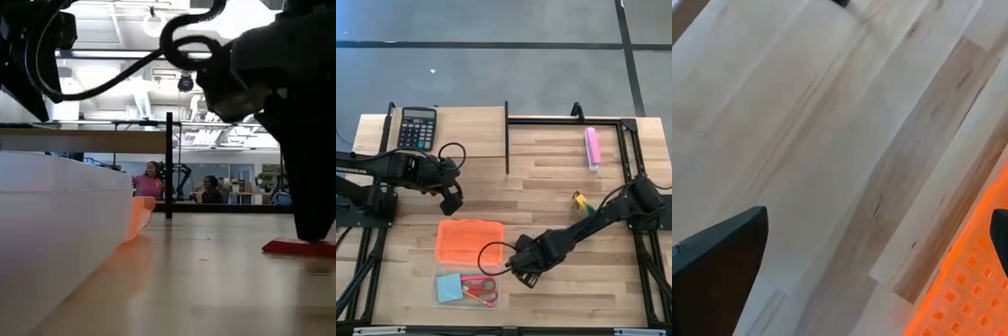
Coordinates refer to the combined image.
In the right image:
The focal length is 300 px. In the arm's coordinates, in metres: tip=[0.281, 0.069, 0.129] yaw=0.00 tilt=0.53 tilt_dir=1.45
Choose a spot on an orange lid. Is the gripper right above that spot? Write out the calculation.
Orange lid: at (978, 271)
Where the gripper would land: (861, 224)
Offset right in the picture ≈ 0.097 m
Offset up in the picture ≈ -0.039 m
Picture right, in the arm's axes = (cos(yaw), sin(yaw)) = (cos(0.00), sin(0.00)) = (1.000, 0.000)
Picture up, in the arm's axes = (-sin(yaw), cos(yaw)) = (0.000, 1.000)
Move = offset right × picture right + offset up × picture up = 0.097 × (1.000, 0.000) + (-0.039) × (0.000, 1.000) = (0.097, -0.039) m
New position = tip + move = (0.281, 0.069) + (0.097, -0.039) = (0.378, 0.030) m
Length of the move = √(0.097² + (-0.039)²) = 0.105 m
Lined up (within 0.02 m)? 0.105 ≥ 0.02, so no
